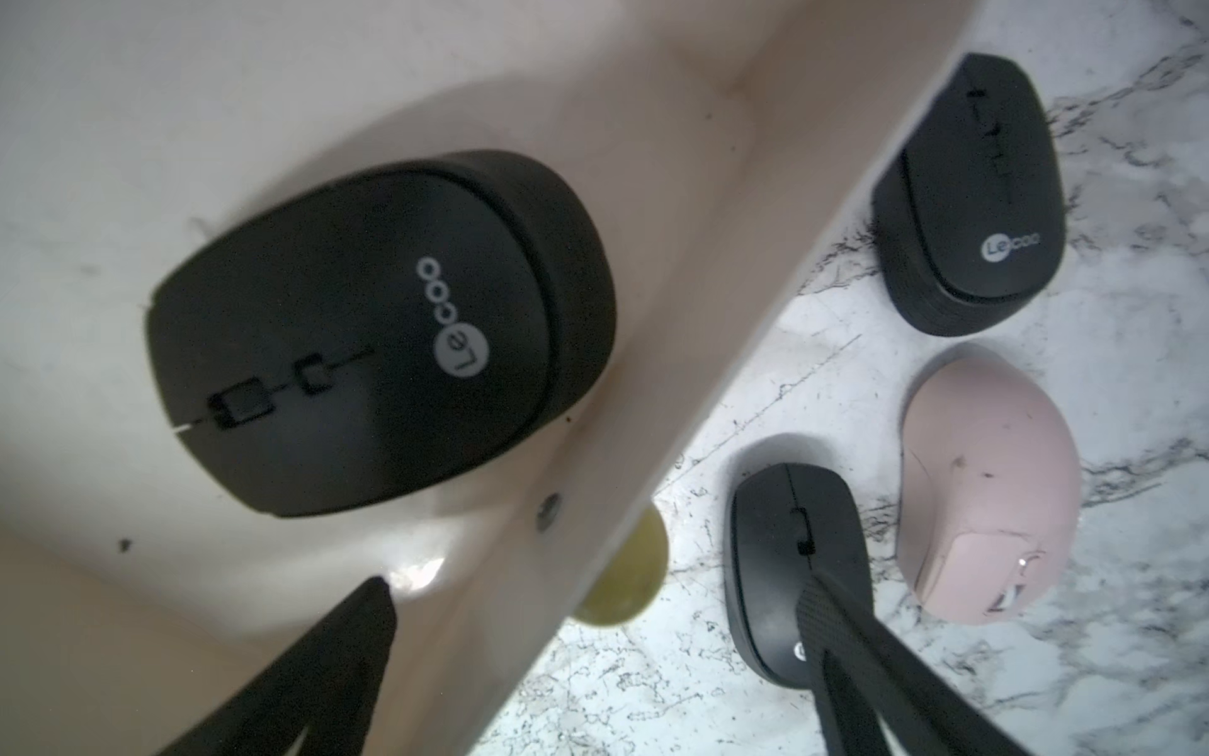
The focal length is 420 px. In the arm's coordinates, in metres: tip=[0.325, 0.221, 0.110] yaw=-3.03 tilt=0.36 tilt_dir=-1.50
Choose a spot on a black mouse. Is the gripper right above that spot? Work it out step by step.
Black mouse: at (967, 198)
Spot straight below the gripper: (589, 467)
Offset right in the picture ≈ 0.137 m
Offset up in the picture ≈ 0.103 m
Picture right, in the arm's axes = (cos(yaw), sin(yaw)) = (cos(-3.03), sin(-3.03)) = (-0.994, -0.111)
Picture up, in the arm's axes = (-sin(yaw), cos(yaw)) = (0.111, -0.994)
Move = offset right × picture right + offset up × picture up = 0.137 × (-0.994, -0.111) + 0.103 × (0.111, -0.994) = (-0.125, -0.118) m
Goal = tip + move = (0.325, 0.221) + (-0.125, -0.118) = (0.200, 0.103) m
Length of the move = √((-0.125)² + (-0.118)²) = 0.172 m
Lined up (within 0.02 m)? 0.172 ≥ 0.02, so no
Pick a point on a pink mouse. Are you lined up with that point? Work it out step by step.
Pink mouse: at (988, 518)
Spot straight below the gripper: (589, 467)
Offset right in the picture ≈ 0.156 m
Offset up in the picture ≈ -0.009 m
Picture right, in the arm's axes = (cos(yaw), sin(yaw)) = (cos(-3.03), sin(-3.03)) = (-0.994, -0.111)
Picture up, in the arm's axes = (-sin(yaw), cos(yaw)) = (0.111, -0.994)
Move = offset right × picture right + offset up × picture up = 0.156 × (-0.994, -0.111) + (-0.009) × (0.111, -0.994) = (-0.156, -0.008) m
Goal = tip + move = (0.325, 0.221) + (-0.156, -0.008) = (0.169, 0.213) m
Length of the move = √((-0.156)² + (-0.008)²) = 0.156 m
Lined up (within 0.02 m)? 0.156 ≥ 0.02, so no
